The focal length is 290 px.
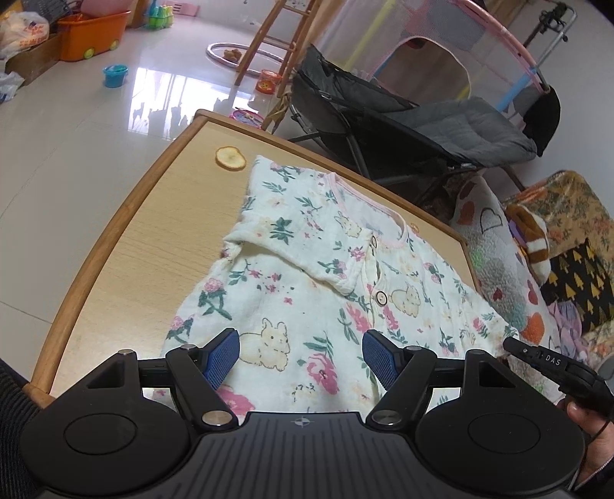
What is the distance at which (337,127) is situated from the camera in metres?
0.664

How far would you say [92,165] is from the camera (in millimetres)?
726

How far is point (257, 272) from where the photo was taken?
0.212m

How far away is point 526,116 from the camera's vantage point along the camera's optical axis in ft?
3.302

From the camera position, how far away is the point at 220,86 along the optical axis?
1406 millimetres

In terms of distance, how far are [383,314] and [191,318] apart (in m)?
0.176

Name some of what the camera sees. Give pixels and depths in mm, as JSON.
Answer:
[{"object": "dark folding chair", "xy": [422, 126], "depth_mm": 978}, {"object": "cream floral baby shirt", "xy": [307, 269], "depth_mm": 243}, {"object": "wooden table", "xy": [153, 237], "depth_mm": 207}, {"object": "round dried slice", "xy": [230, 157], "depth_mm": 298}]

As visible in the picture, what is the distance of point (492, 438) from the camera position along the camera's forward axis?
0.147 ft

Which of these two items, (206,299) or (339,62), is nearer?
(206,299)

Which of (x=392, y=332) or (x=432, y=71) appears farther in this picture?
(x=432, y=71)

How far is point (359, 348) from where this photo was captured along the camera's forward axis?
0.234m

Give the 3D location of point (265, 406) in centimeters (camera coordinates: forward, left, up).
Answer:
(17.1, 2.5, -9.1)

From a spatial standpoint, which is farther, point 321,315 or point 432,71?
point 432,71

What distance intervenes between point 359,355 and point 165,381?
176mm

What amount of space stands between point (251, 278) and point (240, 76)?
179.1 centimetres

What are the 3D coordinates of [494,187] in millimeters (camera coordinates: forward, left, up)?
(1502, -1231, 513)

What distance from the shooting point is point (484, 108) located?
84.9cm

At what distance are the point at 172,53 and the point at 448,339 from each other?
2283 mm
